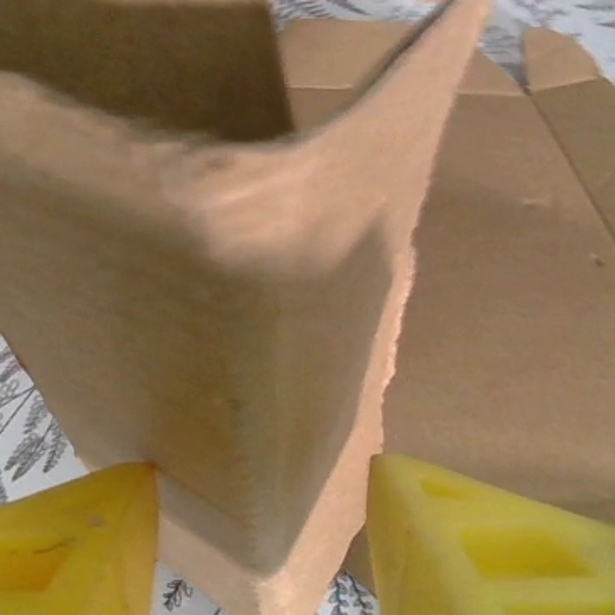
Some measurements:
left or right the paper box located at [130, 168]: Left.
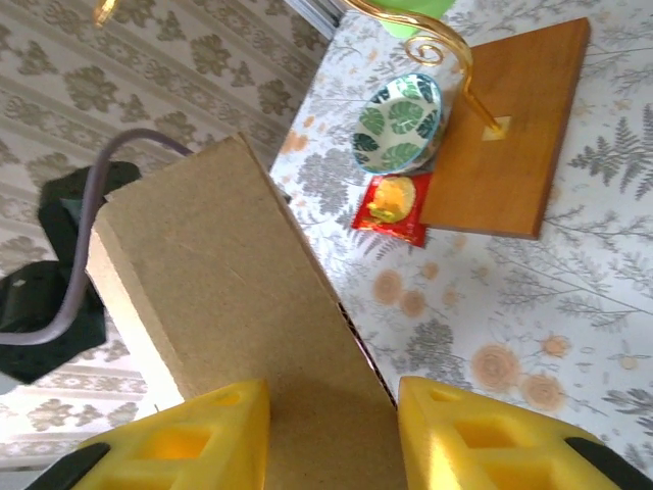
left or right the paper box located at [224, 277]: Left.
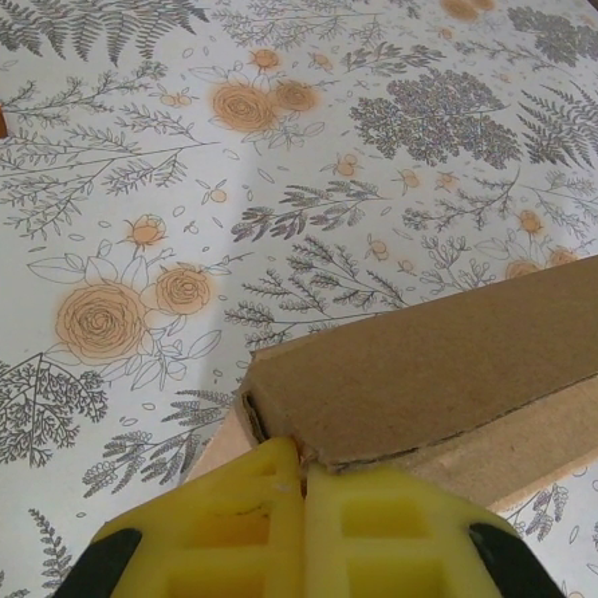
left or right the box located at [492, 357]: Right.
